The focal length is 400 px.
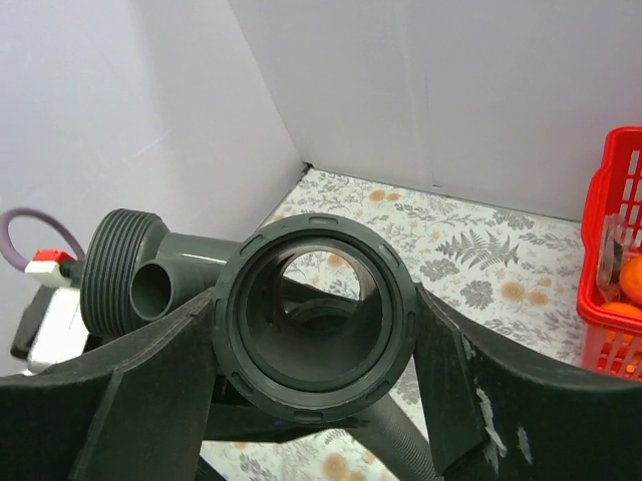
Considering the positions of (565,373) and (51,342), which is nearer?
(565,373)

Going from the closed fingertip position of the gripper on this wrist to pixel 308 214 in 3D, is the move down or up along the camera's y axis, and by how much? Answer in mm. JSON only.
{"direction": "up", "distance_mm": 29}

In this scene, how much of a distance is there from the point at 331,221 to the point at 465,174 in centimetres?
78.6

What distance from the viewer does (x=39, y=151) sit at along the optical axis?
639 millimetres

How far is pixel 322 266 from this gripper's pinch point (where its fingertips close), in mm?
729

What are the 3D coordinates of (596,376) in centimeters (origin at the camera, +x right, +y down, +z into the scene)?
(4.9, 2.3, 6.9)

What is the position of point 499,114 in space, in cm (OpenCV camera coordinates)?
(31.3, -23.0, 69.0)

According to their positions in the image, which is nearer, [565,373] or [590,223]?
[565,373]

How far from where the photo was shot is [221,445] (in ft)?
2.274

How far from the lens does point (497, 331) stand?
0.670 m

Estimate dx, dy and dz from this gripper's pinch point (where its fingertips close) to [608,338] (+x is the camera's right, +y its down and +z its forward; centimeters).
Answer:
(34.0, 9.1, 31.1)

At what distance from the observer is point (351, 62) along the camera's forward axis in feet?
2.555

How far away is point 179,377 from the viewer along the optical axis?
0.099 metres

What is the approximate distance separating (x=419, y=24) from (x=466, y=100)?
15.5 cm

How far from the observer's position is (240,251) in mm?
130

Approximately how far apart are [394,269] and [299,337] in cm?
5.6

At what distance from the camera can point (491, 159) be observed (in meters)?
0.774

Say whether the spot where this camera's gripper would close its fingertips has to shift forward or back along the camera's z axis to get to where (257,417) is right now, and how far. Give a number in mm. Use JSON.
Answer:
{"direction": "forward", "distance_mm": 73}

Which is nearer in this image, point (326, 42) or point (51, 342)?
point (51, 342)

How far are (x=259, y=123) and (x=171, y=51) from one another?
0.273 metres

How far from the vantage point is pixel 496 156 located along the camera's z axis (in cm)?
76.0

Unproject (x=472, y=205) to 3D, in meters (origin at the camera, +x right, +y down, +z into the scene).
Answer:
(0.329, -0.085, 0.852)

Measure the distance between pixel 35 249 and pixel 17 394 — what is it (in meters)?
0.772

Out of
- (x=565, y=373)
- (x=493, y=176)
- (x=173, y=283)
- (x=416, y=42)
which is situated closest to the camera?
(x=565, y=373)

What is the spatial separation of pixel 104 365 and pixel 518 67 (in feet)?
2.324

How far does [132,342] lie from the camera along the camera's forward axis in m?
0.091

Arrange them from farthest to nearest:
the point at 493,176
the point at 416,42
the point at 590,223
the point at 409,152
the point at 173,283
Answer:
the point at 409,152
the point at 493,176
the point at 416,42
the point at 590,223
the point at 173,283
